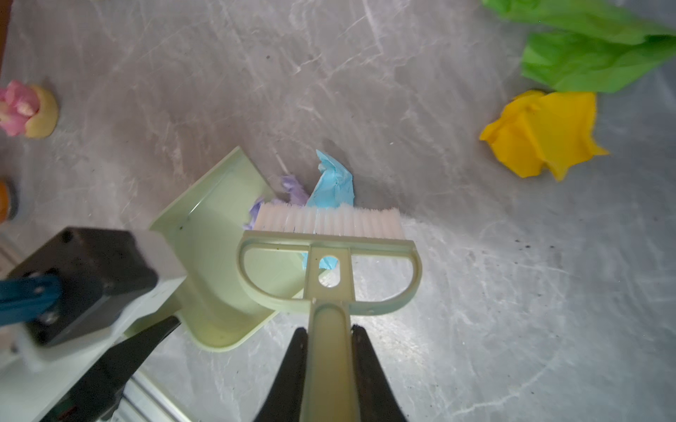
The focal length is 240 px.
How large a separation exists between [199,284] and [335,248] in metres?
0.171

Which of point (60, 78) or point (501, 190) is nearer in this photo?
point (501, 190)

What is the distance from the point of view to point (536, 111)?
14.5cm

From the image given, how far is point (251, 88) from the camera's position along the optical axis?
217 millimetres

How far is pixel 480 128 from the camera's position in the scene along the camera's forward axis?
0.546 feet

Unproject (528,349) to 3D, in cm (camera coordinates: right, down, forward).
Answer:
(13.7, 9.4, 16.4)

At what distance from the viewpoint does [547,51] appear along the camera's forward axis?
15.1 cm

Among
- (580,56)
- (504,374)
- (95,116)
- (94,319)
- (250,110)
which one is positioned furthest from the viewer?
(95,116)

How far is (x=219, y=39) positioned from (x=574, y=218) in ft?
1.028

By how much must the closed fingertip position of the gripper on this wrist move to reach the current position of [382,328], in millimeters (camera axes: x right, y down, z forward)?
(44, 44, 98)

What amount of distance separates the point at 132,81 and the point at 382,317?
34.0 centimetres

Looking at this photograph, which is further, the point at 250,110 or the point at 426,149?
the point at 250,110

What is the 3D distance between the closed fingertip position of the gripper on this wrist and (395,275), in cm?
10.7

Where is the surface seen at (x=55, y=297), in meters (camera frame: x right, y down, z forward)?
(-0.094, 0.030, 0.081)

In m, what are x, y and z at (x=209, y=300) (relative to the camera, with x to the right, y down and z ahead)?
(-0.110, 0.082, 0.216)

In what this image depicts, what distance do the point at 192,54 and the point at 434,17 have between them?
8.71 inches

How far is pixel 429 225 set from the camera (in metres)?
0.179

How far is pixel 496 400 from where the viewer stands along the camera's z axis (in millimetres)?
171

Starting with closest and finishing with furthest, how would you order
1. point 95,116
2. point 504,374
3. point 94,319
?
1. point 94,319
2. point 504,374
3. point 95,116

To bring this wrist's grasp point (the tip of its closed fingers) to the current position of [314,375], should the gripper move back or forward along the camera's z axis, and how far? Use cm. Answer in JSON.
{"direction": "back", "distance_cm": 2.6}

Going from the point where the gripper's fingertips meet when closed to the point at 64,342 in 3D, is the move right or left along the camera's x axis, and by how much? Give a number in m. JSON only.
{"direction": "left", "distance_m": 0.097}

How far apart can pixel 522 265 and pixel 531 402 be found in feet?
0.295

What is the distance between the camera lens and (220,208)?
23.0 centimetres

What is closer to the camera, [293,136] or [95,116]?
[293,136]

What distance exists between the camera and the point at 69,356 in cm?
8.9

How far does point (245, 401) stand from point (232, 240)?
152 mm

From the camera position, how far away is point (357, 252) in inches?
4.60
